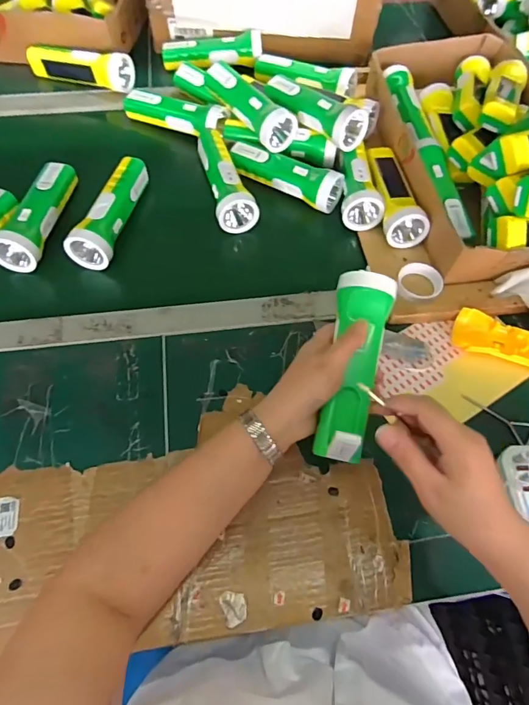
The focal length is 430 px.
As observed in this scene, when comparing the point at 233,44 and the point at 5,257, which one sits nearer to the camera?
the point at 5,257

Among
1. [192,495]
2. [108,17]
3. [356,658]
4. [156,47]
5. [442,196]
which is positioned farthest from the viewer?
[156,47]

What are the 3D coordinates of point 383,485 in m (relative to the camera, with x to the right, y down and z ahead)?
(0.116, 0.130, 0.424)

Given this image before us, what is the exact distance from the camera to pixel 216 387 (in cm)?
47.0

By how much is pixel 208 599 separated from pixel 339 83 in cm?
72.3

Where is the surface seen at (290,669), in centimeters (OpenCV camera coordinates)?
(2.1, 26.2, 35.8)

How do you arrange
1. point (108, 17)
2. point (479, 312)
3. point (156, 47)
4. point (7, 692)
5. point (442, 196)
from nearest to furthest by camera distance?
point (7, 692) → point (479, 312) → point (442, 196) → point (108, 17) → point (156, 47)

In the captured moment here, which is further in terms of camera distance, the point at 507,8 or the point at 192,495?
the point at 507,8

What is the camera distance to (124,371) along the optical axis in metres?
0.476

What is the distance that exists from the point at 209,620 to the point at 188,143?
2.055ft

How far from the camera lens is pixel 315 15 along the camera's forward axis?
28.42 inches

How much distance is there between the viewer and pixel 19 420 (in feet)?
1.472

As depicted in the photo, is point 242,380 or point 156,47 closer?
point 242,380

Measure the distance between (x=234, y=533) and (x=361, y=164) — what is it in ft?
1.600

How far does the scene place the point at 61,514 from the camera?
0.403 metres

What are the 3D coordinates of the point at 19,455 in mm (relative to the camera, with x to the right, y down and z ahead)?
(-243, 102, 430)

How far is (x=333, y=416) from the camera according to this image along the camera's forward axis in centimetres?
37.7

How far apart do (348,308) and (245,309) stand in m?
0.160

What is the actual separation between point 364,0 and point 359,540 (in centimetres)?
79.1

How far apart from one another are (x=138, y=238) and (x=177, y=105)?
224 millimetres

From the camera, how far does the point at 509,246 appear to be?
0.476m

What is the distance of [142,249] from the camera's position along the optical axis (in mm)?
605

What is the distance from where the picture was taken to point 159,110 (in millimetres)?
663
